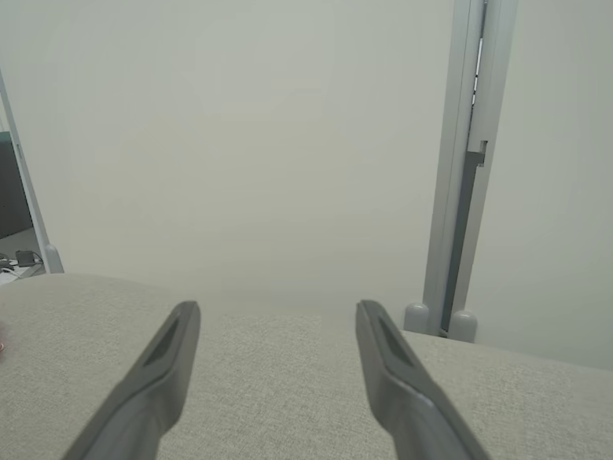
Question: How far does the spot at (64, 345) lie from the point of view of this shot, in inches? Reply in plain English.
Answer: The distance between the lens and the spot at (64, 345) is 12.5 in.

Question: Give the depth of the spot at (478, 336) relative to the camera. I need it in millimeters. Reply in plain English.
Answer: The distance between the lens and the spot at (478, 336) is 632 mm.

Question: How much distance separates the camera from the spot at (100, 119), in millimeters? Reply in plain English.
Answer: The z-distance from the camera to the spot at (100, 119) is 804 mm.

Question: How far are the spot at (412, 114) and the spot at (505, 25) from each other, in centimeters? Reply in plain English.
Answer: The distance from the spot at (412, 114) to the spot at (505, 25) is 14.4 cm.

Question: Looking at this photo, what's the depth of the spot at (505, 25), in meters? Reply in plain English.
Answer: The spot at (505, 25) appears at a camera distance of 0.526 m.

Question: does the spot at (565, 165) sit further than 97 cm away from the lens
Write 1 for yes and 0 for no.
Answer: 0

